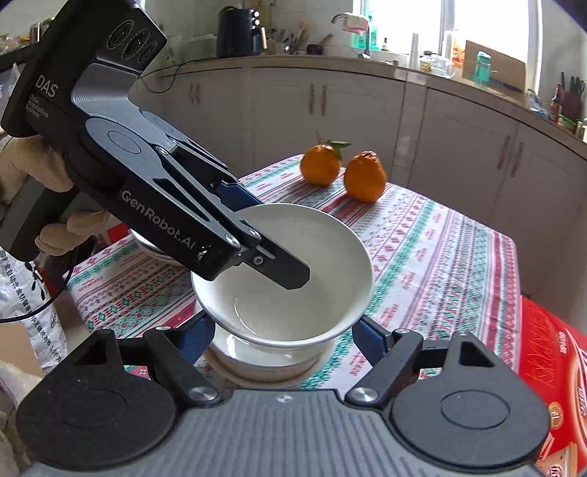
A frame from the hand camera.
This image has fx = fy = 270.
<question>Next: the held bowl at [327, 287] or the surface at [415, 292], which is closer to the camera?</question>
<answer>The held bowl at [327, 287].</answer>
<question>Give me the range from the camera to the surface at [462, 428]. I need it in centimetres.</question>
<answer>~4.0 centimetres.</answer>
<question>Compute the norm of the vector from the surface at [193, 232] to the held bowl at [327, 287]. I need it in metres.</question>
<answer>~0.103 metres.</answer>
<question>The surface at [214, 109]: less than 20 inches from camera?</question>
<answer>No.</answer>
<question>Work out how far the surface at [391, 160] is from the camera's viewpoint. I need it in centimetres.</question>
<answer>~104.1 centimetres.</answer>
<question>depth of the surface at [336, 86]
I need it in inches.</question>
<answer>~39.1 inches.</answer>
